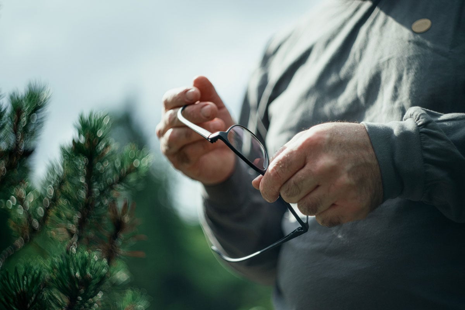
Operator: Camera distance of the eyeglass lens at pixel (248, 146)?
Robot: 54.5 cm
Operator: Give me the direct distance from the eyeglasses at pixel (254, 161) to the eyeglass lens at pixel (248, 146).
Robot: 5.1 cm
